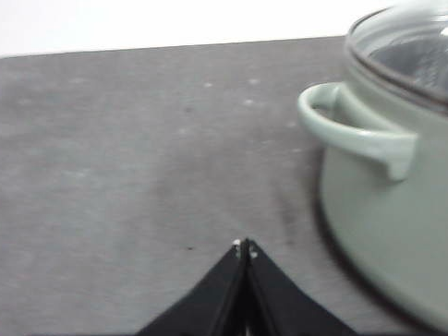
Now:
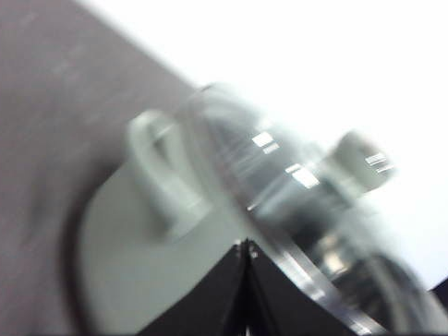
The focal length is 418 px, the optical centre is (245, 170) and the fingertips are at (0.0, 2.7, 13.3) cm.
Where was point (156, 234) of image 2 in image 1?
[384, 184]
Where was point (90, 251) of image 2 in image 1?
[341, 227]
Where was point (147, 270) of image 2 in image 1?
[394, 221]
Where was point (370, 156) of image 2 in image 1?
out of view
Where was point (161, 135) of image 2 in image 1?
[333, 99]
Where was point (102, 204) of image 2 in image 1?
[329, 186]
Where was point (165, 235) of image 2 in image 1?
[390, 182]
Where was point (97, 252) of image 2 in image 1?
[346, 226]
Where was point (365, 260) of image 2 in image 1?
out of view
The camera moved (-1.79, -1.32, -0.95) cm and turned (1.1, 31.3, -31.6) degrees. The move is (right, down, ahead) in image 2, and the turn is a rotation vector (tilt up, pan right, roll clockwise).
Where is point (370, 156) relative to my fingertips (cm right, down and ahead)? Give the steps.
Match in image 1: out of view, so can't triangulate
Estimated depth ~ 27.8 cm
Right of the camera = (x - centre x) * depth / focal length = (370 - 245) * 27.8 / 418 = 8.3 cm
Down from the camera = (y - centre y) * depth / focal length = (156 - 170) * 27.8 / 418 = -0.9 cm
From the fingertips = (right, down, depth) - fingertips = (8.3, -0.9, 27.8) - (0.0, 2.7, 13.3) = (8.3, -3.6, 14.5) cm
Would closing now pinch that exact spot? no
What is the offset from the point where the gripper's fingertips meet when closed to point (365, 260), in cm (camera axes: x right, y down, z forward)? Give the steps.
Match in image 1: out of view, so can't triangulate
Estimated depth ~ 36.9 cm
Right of the camera = (x - centre x) * depth / focal length = (365 - 245) * 36.9 / 418 = 10.6 cm
Down from the camera = (y - centre y) * depth / focal length = (260 - 170) * 36.9 / 418 = 7.9 cm
From the fingertips = (right, down, depth) - fingertips = (10.6, 7.9, 36.9) - (0.0, 2.7, 13.3) = (10.6, 5.2, 23.6) cm
Would closing now pinch that exact spot? no
